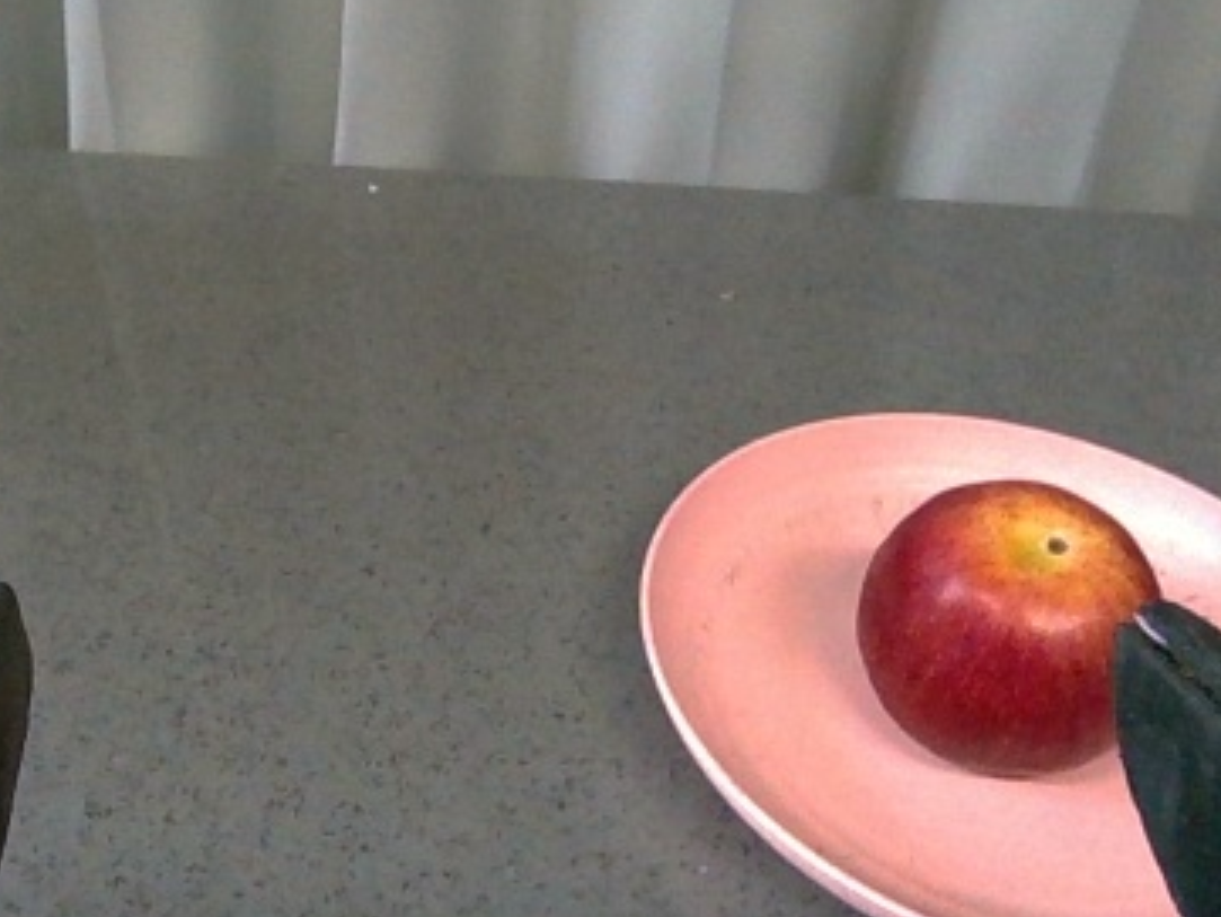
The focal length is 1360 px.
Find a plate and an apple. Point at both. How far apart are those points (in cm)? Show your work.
Plate: pixel (958, 881), depth ≈ 35.5 cm
Apple: pixel (996, 593), depth ≈ 35.4 cm
Offset in the image plane ≈ 7.7 cm
Depth offset = 35.5 − 35.4 = 0.1 cm
Straight-line distance = √(offset in the image plane² + depth offset²) = √(7.7² + 0.1²) = 7.7 cm
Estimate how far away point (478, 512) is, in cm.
49.2
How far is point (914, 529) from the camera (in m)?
0.38
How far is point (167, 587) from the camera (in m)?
0.46
